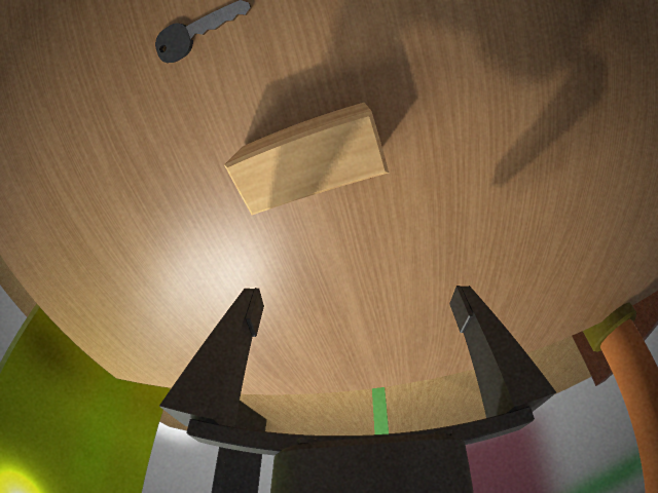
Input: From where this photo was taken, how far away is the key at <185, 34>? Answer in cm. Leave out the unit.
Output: 8.1
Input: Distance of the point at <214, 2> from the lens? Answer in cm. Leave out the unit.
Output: 7.5
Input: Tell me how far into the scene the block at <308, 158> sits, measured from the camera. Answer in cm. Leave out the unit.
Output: 9.5
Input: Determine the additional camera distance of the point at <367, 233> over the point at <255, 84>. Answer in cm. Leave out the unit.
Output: 4.8
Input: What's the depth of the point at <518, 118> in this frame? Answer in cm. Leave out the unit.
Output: 10.3
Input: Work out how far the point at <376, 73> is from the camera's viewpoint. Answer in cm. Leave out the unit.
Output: 9.8
